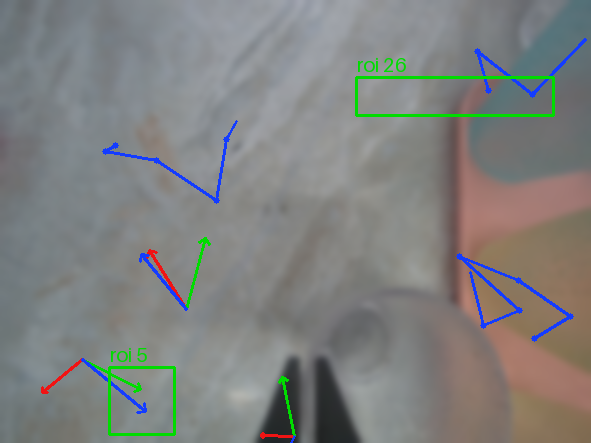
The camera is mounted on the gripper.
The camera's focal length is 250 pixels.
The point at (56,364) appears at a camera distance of 170 mm.
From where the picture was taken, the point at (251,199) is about 178 mm away.
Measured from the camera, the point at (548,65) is 103 mm away.
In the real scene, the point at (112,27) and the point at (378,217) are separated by 240 mm, point to point.
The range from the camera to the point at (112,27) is 201 mm.
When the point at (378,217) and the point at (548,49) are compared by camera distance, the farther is the point at (378,217).
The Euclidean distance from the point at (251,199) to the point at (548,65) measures 167 mm.
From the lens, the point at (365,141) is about 179 mm away.
